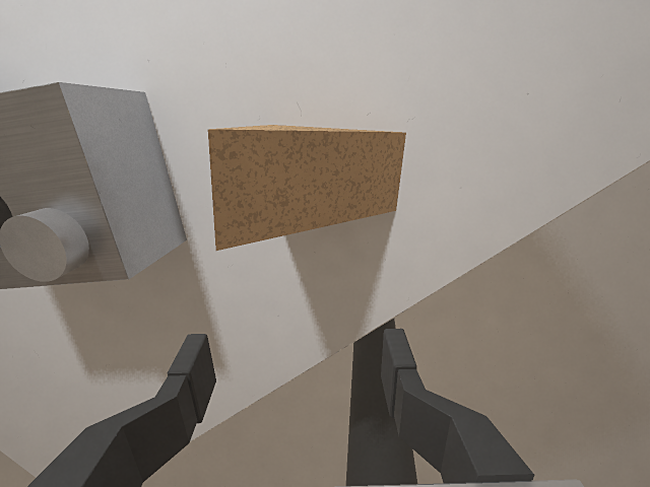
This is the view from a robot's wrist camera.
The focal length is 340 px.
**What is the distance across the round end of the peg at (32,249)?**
42 millimetres

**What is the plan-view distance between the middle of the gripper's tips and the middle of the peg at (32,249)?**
173 millimetres

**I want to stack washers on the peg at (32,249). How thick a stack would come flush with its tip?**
18 millimetres

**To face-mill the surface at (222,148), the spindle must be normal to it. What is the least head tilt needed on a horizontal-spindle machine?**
42 deg

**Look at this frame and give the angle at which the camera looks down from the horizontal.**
69 deg

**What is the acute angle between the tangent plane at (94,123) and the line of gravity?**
0 deg

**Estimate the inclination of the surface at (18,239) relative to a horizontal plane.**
0 deg

